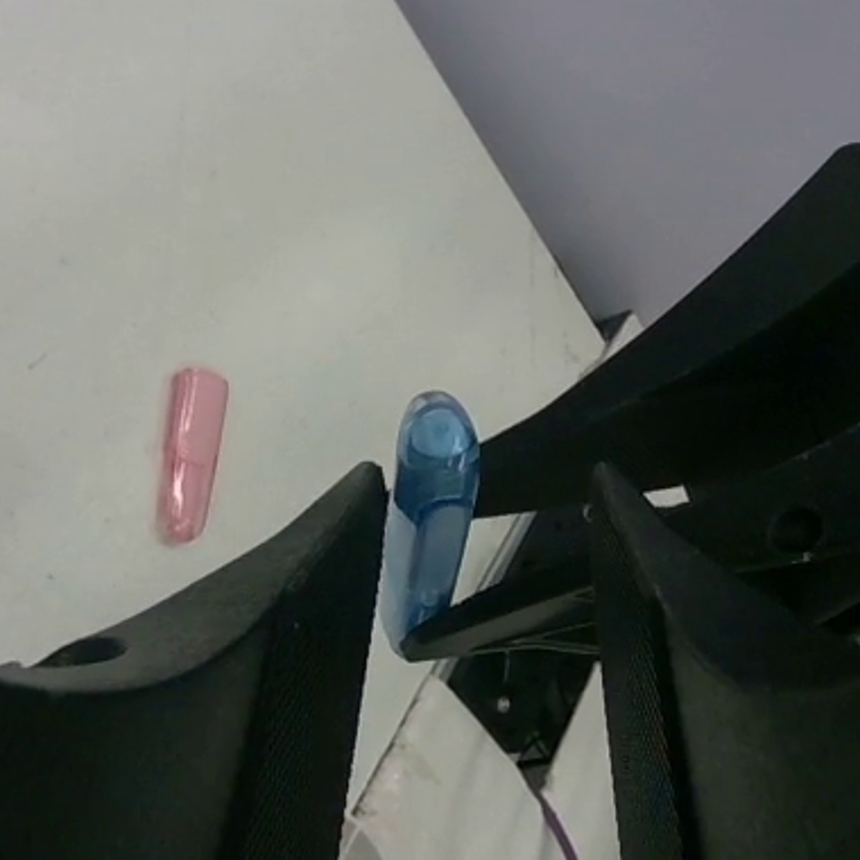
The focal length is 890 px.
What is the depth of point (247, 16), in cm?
54.2
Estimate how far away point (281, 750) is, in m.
0.09
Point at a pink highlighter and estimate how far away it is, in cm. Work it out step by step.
Position in the image: (202, 392)
Edges: (181, 541), (203, 370)
Size in pixels = sqrt((203 - 181)^2 + (541 - 370)^2) = 172 px
Actual size ≈ 8.6 cm
Distance from the camera = focal length * actual size / size in pixels = 890 * 8.6 / 172 = 44.5 cm
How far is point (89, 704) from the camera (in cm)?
5.5
